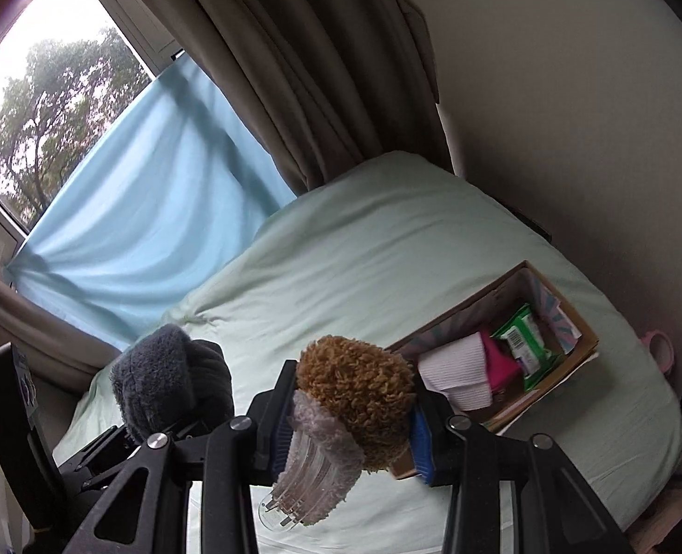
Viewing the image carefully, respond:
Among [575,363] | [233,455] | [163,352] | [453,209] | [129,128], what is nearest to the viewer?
[233,455]

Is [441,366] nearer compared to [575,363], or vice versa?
[575,363]

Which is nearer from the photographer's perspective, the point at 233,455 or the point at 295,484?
the point at 233,455

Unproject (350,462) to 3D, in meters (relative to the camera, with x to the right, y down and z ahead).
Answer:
(0.003, 0.064, 0.084)

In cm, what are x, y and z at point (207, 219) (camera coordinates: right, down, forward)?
(-49.1, -21.7, 95.5)

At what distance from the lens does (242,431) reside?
0.068m

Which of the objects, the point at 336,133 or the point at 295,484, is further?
the point at 336,133

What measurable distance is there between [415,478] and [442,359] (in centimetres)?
18.6

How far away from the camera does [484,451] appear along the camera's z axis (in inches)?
2.27

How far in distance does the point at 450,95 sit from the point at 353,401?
0.851m

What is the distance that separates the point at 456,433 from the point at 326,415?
0.142 ft

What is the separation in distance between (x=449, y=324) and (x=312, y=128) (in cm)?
61.3

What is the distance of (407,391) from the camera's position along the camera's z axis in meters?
0.094

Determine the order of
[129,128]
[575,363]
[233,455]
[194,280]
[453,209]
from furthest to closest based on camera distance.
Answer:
[194,280]
[129,128]
[453,209]
[575,363]
[233,455]

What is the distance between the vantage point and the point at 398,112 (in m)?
0.779

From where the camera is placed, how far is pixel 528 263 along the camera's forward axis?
340 mm

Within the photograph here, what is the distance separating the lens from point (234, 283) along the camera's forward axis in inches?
28.47

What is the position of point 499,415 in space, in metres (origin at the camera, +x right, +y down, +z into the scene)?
(0.205, 0.176, 0.294)

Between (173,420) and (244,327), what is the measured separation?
0.561 meters

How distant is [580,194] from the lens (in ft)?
1.442

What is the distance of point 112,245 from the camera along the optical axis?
821 millimetres

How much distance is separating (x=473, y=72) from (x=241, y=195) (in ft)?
2.760

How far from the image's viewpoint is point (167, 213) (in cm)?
86.9
